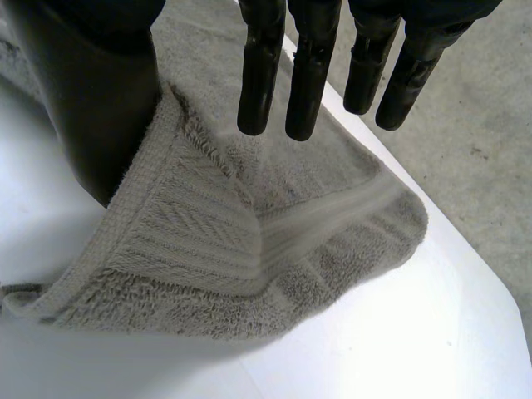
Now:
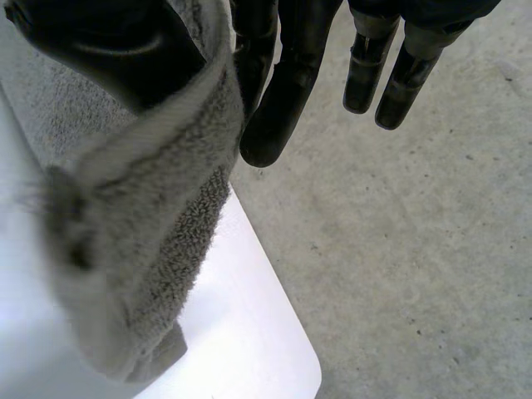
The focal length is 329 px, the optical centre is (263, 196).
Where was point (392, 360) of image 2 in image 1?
out of view
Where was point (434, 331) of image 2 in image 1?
out of view
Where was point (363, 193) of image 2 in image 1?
out of view
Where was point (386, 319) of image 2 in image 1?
out of view
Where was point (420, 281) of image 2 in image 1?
out of view
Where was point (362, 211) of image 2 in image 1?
out of view
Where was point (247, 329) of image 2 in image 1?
[437, 259]
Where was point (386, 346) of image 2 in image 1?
out of view
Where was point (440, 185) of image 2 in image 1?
out of view
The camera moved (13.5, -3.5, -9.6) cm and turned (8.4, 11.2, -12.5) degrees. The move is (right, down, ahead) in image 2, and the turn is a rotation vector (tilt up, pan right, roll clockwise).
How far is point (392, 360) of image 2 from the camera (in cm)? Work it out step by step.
In image 1: out of view, so can't triangulate
Depth: about 63.6 cm
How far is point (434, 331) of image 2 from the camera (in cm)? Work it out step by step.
In image 1: out of view, so can't triangulate
Depth: about 60.7 cm
